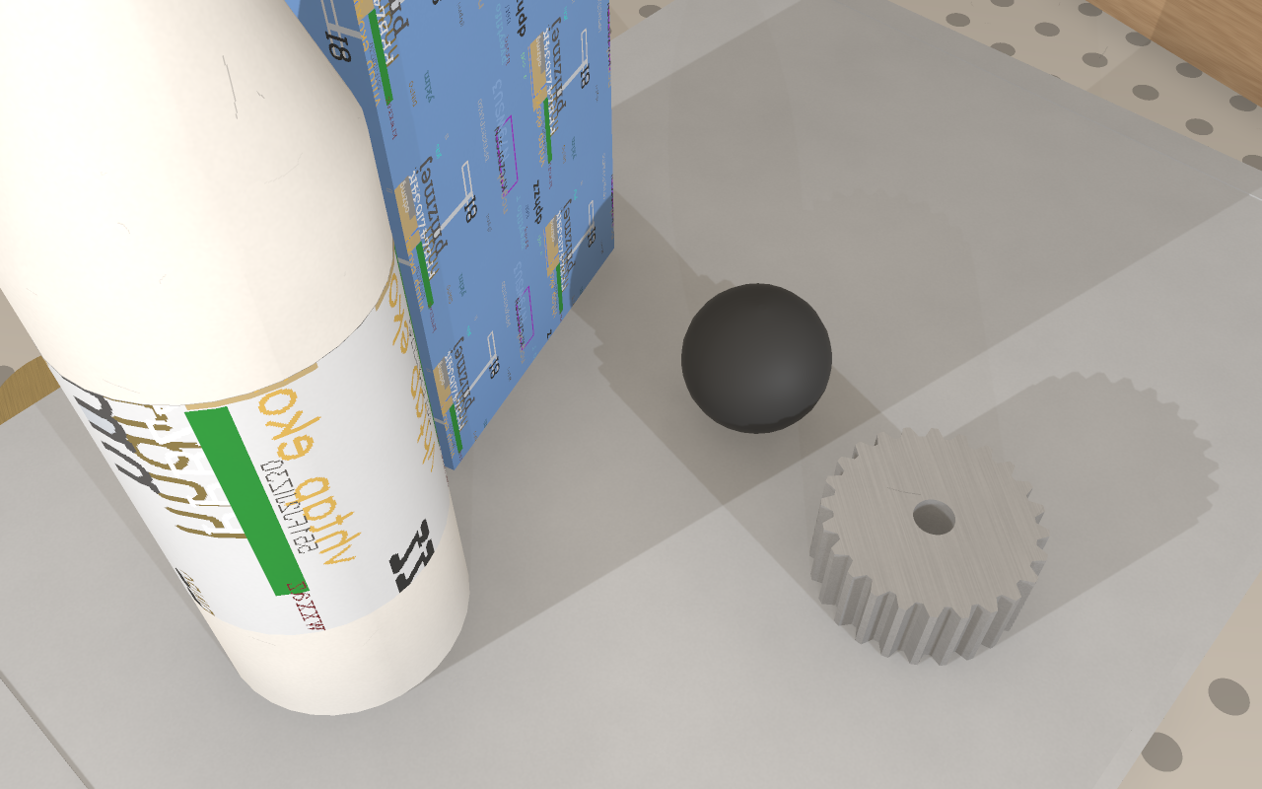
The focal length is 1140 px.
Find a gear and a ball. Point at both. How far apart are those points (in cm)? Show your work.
Gear: pixel (915, 567), depth ≈ 26.0 cm
Ball: pixel (756, 358), depth ≈ 28.4 cm
Gap across the image ≈ 5.9 cm
Depth gap = 28.4 - 26.0 = 2.4 cm
Straight-line distance = √(gap across the image² + depth gap²) = √(5.9² + 2.4²) = 6.4 cm
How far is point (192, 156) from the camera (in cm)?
14.9
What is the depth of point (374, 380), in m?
0.19
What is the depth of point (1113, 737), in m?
0.26
